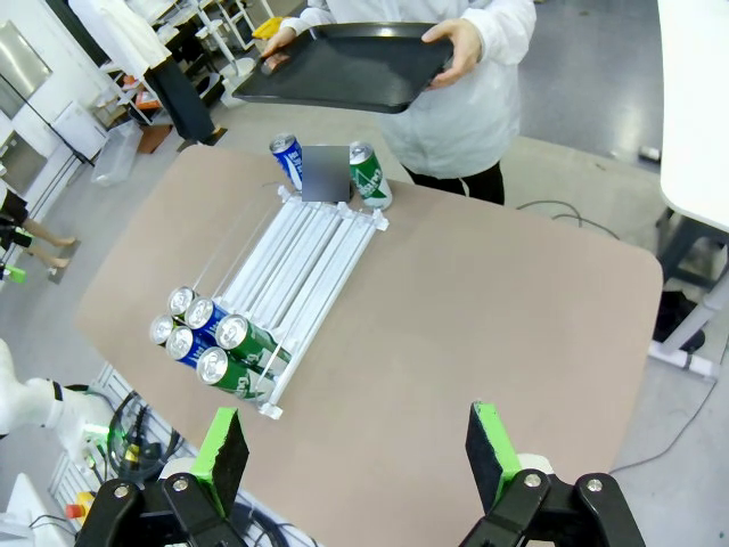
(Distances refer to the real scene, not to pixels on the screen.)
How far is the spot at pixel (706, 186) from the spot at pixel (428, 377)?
It comes to 61.3 centimeters.

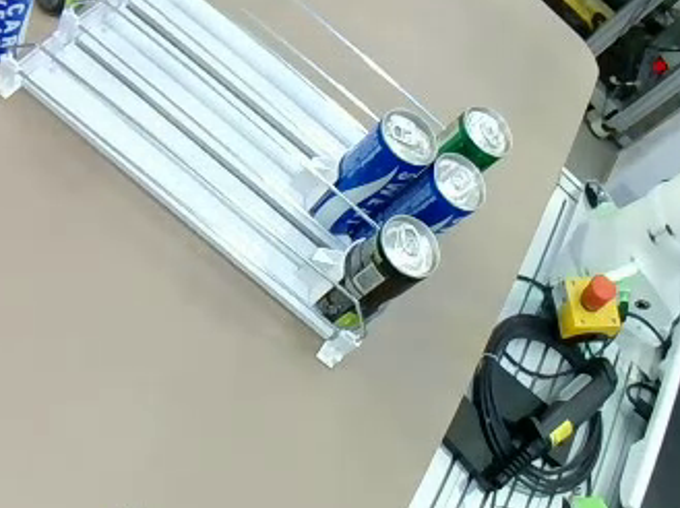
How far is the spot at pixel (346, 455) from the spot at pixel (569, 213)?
It comes to 64.6 centimeters.

